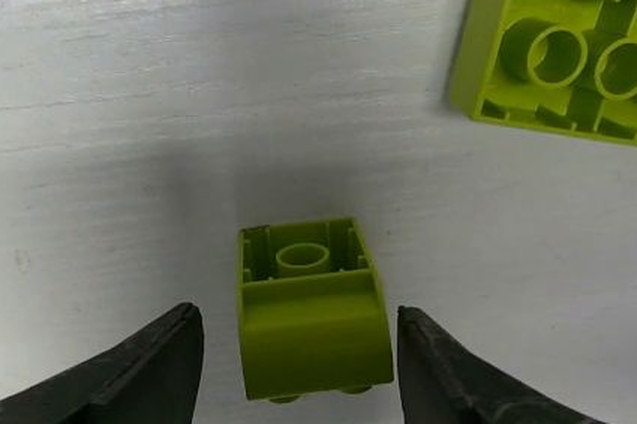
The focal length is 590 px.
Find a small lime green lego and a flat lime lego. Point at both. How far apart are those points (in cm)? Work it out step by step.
Small lime green lego: at (308, 307), depth: about 12.7 cm
Flat lime lego: at (615, 60), depth: about 13.1 cm
Offset across the image: about 8.8 cm
Depth offset = 13.1 - 12.7 = 0.4 cm
Total distance = sqrt(offset across the image^2 + depth offset^2) = sqrt(8.8^2 + 0.4^2) = 8.8 cm
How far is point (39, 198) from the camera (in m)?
0.15
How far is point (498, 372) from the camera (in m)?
0.10
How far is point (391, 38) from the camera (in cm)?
13.9
